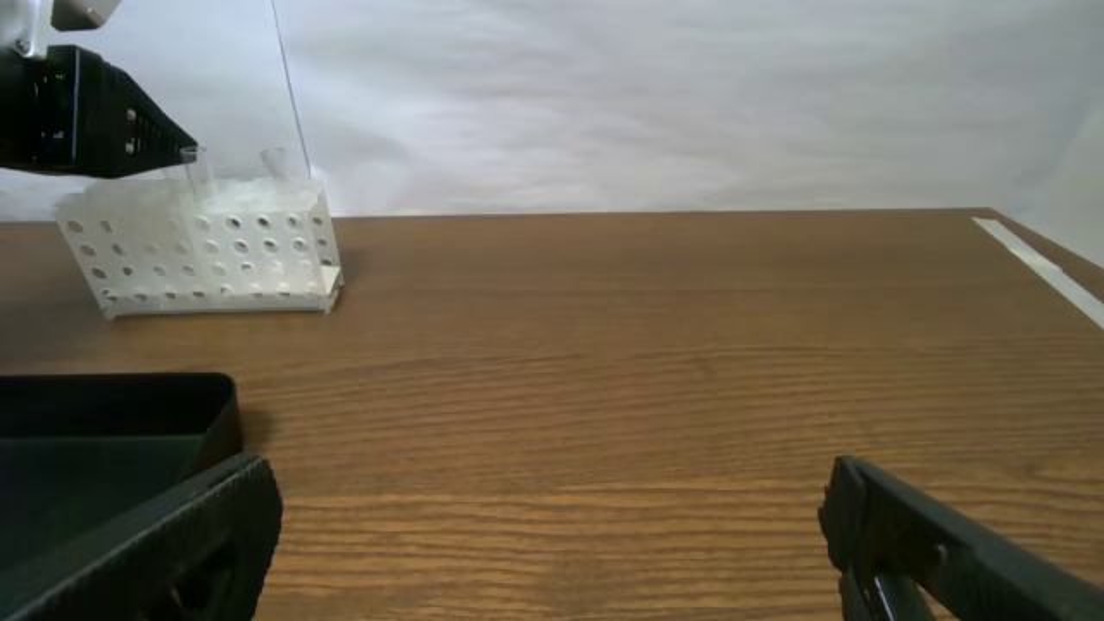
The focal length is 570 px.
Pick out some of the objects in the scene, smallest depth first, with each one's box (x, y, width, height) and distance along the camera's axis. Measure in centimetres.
1. white test tube rack: [57, 166, 285, 153], 41.8 cm
2. clear test tube: [260, 147, 30, 34], 57.7 cm

